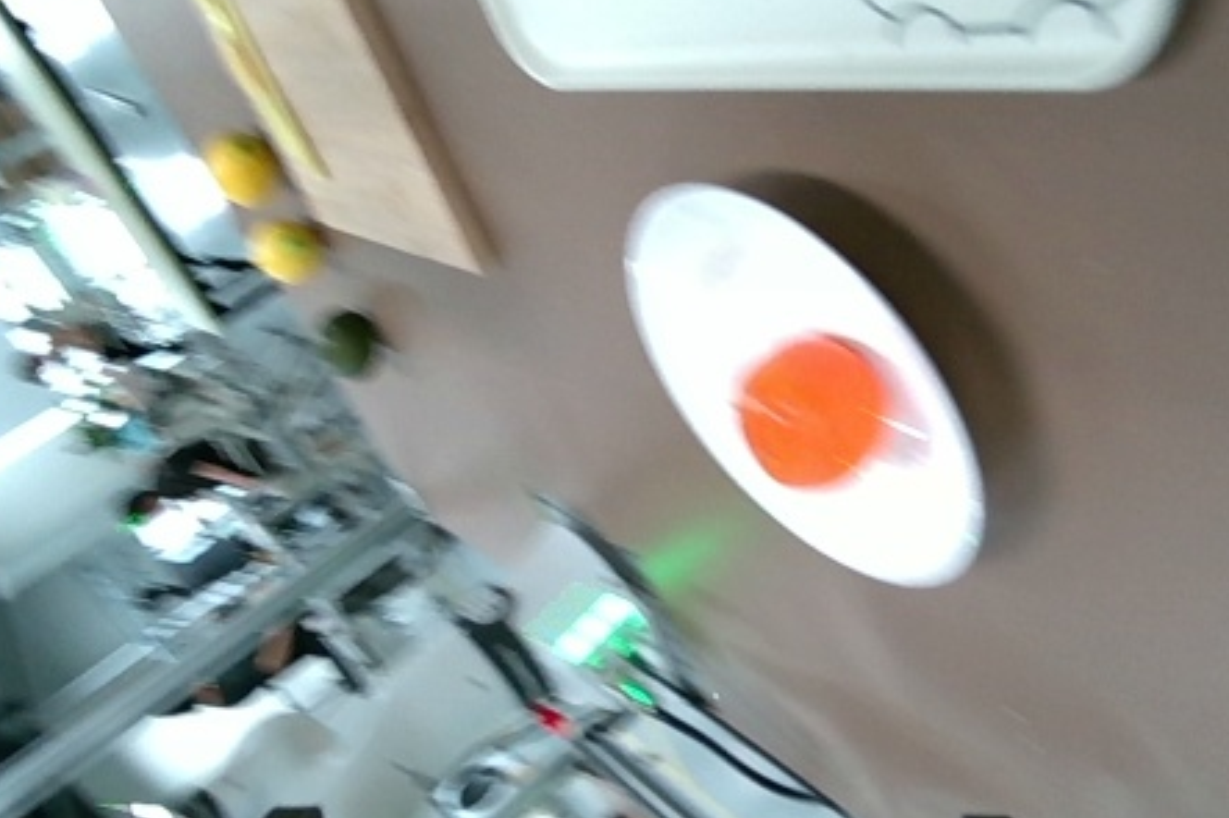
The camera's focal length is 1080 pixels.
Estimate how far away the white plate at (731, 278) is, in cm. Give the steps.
Real span ~ 22.6 cm
Edge pixels: (645, 204), (967, 567)
Apparent span = sqrt((967 - 645)**2 + (567 - 204)**2) = 485 px
Depth = focal length * real span / apparent span = 1080 * 22.6 / 485 = 50.3 cm
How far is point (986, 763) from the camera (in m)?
0.671
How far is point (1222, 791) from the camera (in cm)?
49.7
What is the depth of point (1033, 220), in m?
0.379
